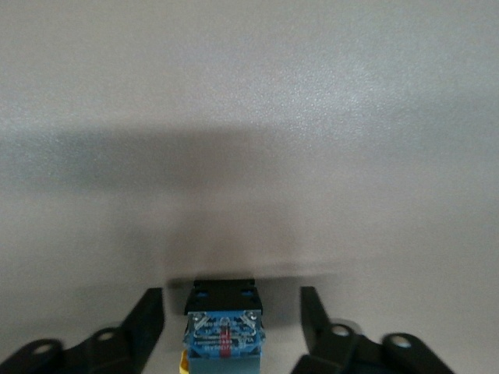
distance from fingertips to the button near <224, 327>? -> approximately 32mm
